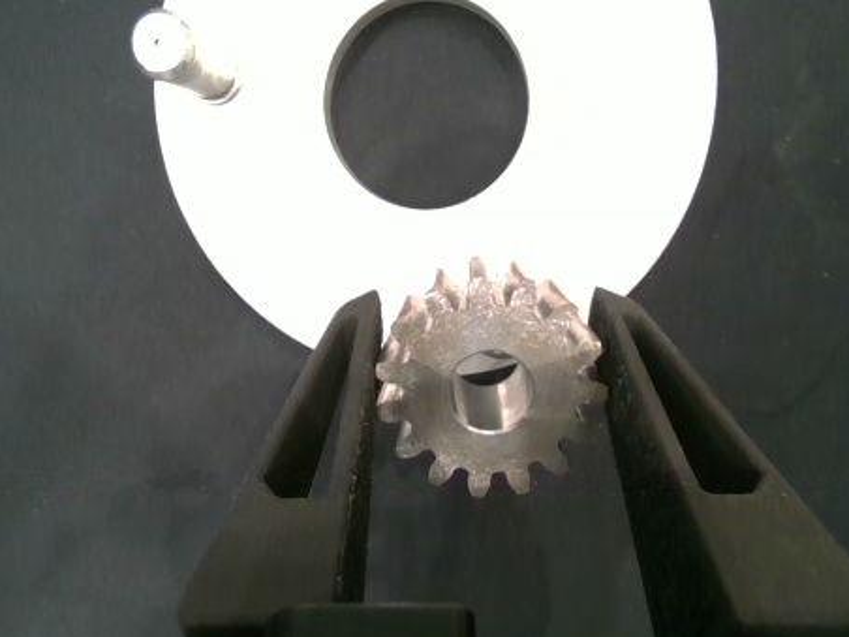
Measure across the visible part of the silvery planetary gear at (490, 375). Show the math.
Actual size ≈ 4.0 cm
Endpoints: (434, 481), (540, 284)
Size in pixels = sqrt((540 - 434)^2 + (481 - 284)^2) = 224 px
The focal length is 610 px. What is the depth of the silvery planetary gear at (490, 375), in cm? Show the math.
Depth = focal length * actual size / size in pixels = 610 * 4.0 / 224 = 10.9 cm
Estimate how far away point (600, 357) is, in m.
0.11
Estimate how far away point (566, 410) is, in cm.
10.6
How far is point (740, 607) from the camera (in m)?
0.06
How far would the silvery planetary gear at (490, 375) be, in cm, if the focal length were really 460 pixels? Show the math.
Depth = focal length * actual size / size in pixels = 460 * 4.0 / 224 = 8.2 cm
